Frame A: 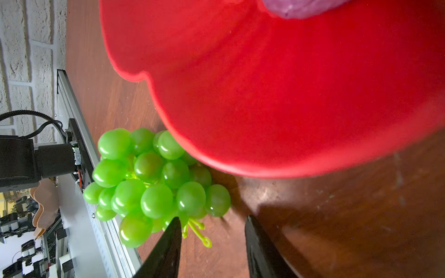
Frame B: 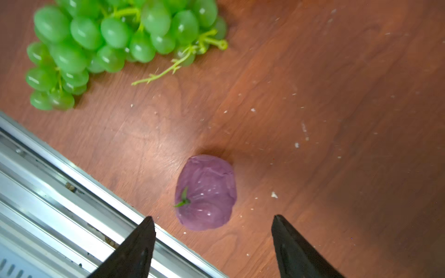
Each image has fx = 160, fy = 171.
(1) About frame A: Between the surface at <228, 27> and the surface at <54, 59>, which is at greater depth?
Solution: The surface at <54, 59>.
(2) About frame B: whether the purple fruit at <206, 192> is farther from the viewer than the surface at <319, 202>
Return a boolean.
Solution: False
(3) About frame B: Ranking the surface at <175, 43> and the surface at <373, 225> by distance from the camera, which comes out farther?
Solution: The surface at <373, 225>.
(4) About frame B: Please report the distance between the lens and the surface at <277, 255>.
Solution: About 3.7 inches.
